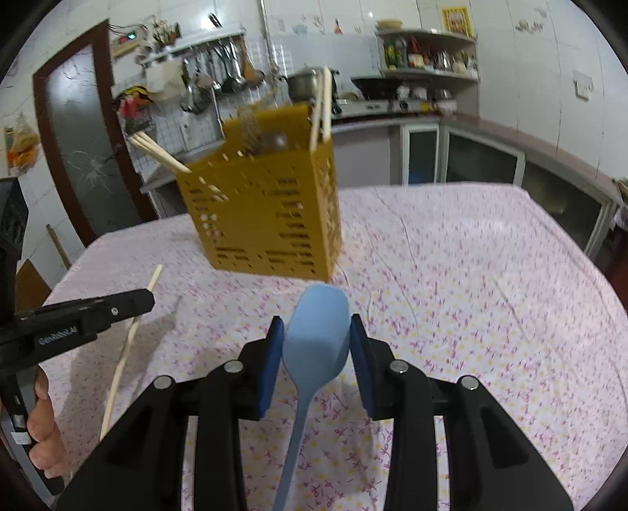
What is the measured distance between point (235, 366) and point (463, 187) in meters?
0.44

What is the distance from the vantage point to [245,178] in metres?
0.19

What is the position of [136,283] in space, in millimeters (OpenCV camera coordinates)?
(-256, 36, 278)

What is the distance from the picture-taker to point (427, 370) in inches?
5.93

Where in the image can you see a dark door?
[79, 138]

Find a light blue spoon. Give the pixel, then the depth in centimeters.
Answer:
(318,334), 10.8 centimeters

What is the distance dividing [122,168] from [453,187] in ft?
5.24

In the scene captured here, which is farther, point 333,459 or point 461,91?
point 461,91

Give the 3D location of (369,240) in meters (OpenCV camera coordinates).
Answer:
(0.065, -0.021, 0.279)

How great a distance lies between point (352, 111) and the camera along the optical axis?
94.6 cm

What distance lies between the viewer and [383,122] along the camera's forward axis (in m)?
0.96

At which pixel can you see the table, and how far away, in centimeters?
(471,275), 21.0 centimeters

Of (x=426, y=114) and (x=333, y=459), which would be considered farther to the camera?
(x=426, y=114)

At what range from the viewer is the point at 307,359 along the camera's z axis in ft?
0.34

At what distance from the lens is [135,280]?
11.17 inches

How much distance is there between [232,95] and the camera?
106.5 centimetres

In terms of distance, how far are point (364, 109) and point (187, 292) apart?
109.4 cm

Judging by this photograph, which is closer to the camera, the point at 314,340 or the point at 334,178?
the point at 314,340

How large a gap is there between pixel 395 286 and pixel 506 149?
3.734 ft

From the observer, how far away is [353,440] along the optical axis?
4.79 inches
